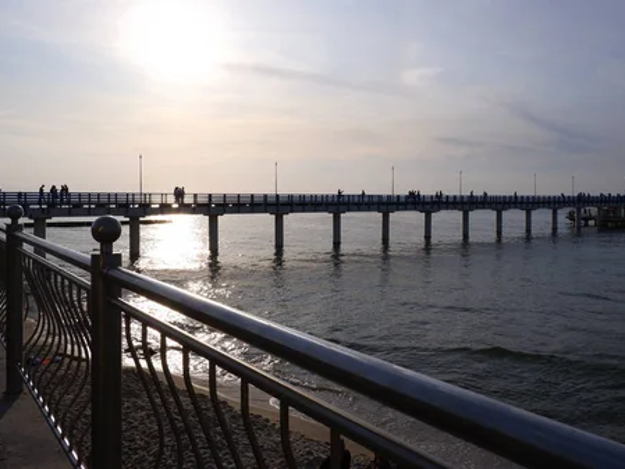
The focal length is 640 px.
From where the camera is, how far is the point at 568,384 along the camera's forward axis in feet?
48.7

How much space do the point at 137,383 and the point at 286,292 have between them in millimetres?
18936

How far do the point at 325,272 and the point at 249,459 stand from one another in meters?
30.2

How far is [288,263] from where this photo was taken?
42745 mm

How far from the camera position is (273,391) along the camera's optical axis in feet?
5.14

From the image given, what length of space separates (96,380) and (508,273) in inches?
1488

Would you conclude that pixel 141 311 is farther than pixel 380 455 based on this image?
Yes

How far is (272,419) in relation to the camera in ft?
33.5

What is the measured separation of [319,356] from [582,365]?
17096mm

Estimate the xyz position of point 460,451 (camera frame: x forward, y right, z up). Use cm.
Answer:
(994, 228, -336)

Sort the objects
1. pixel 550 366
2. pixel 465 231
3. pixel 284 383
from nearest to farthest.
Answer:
pixel 284 383 < pixel 550 366 < pixel 465 231

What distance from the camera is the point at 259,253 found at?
167ft

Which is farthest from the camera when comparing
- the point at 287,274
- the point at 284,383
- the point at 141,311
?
the point at 287,274

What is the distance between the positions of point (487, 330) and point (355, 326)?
4275mm

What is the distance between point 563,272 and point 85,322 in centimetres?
3955

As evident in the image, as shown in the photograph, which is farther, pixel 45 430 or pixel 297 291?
pixel 297 291

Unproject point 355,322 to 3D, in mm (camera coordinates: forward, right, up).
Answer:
(21817, 1464, -2978)

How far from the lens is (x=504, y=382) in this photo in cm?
1486

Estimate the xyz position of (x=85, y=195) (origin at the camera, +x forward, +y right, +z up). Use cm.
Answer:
(4373, -1546, 265)

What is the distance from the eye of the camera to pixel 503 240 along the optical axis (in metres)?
69.6

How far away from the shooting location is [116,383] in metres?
2.79

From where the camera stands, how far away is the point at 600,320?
76.2 ft
